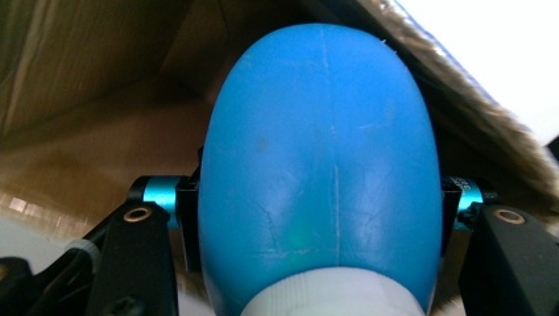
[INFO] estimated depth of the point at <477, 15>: 20.2 cm
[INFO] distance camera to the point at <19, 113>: 9.4 cm
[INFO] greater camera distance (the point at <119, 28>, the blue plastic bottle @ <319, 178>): the point at <119, 28>
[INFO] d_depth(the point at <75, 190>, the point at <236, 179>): 3.1 cm
